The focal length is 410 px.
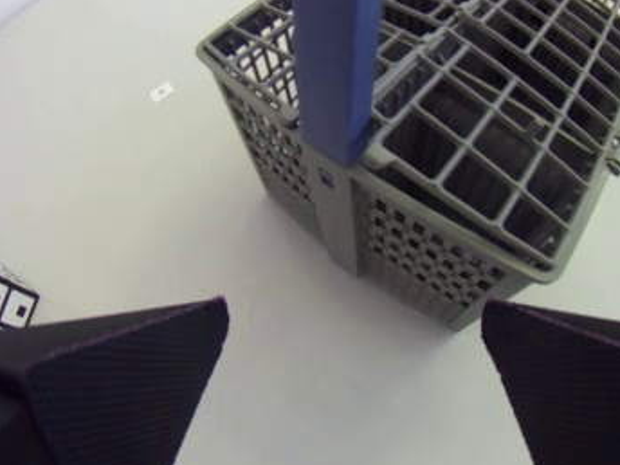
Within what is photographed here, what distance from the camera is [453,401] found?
0.625 feet

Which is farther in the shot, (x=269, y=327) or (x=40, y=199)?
(x=40, y=199)

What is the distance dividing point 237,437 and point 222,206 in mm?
136

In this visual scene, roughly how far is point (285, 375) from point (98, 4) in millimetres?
444

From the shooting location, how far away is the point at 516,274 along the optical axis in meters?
0.103

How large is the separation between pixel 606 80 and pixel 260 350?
0.209m

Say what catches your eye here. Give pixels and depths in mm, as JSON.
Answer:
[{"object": "basket", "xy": [462, 114], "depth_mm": 117}]

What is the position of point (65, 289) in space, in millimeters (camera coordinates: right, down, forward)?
(-168, 41, 243)

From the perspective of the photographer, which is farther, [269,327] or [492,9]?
[269,327]

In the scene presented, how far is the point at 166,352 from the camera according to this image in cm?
7.7

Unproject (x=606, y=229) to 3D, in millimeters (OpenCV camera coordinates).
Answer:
(188, 1, 211)

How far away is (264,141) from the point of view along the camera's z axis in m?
0.172

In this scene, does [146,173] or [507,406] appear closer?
[507,406]

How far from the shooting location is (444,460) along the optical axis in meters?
0.179

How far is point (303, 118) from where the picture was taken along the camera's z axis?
0.111 m

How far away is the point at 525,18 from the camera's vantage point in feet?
0.440

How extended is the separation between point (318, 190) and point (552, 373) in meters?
0.100

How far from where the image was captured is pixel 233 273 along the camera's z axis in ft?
0.765
